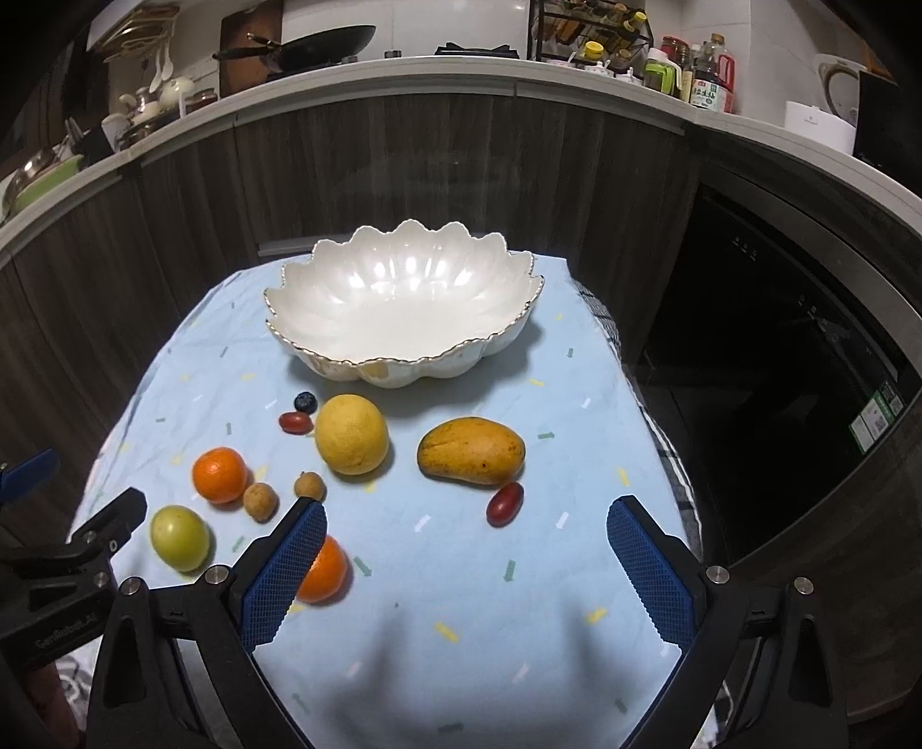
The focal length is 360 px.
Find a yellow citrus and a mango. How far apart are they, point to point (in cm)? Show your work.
Yellow citrus: at (351, 434), depth: about 22.5 cm
Mango: at (471, 450), depth: about 23.6 cm
Offset across the image: about 8.0 cm
Depth offset = 23.6 - 22.5 = 1.1 cm
Distance = sqrt(offset across the image^2 + depth offset^2) = sqrt(8.0^2 + 1.1^2) = 8.1 cm
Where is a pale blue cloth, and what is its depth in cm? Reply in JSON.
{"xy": [461, 662], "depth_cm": 16.4}
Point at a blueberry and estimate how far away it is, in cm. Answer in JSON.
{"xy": [305, 401], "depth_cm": 29.0}
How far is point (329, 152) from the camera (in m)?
0.553
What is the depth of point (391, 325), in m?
0.378
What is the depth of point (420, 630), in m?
0.177
